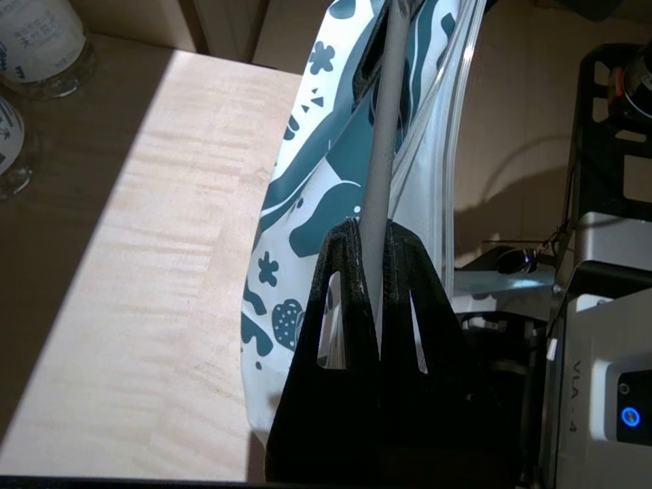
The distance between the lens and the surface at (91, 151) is 30.1 centimeters.
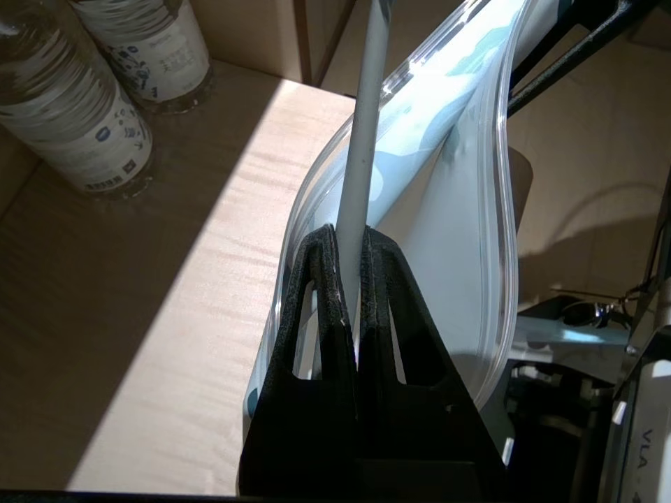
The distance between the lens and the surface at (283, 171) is 33.3 centimeters.
